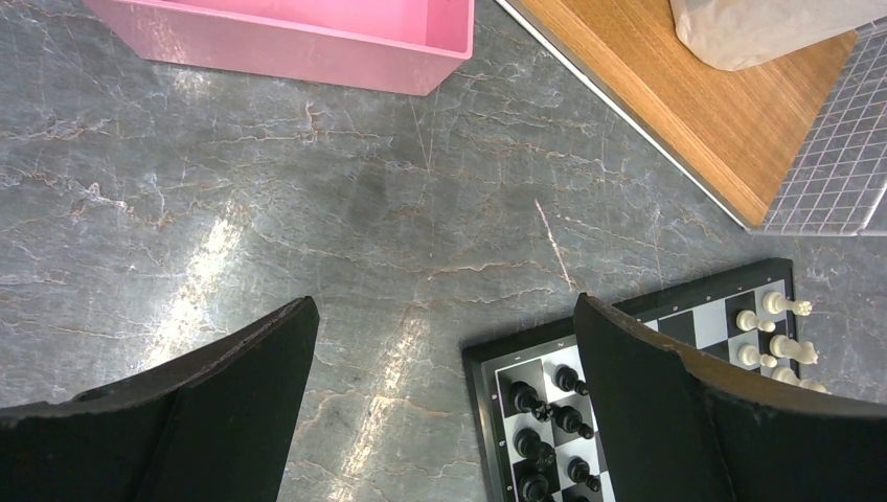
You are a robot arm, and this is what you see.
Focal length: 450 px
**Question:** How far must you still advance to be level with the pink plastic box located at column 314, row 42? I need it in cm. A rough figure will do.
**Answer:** Roughly 11 centimetres.

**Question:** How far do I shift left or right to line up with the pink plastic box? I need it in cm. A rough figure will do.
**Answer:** 6 centimetres left.

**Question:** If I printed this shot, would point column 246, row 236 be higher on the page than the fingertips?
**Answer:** Yes.

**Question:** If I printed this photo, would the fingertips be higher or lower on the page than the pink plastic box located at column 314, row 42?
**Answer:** Lower.

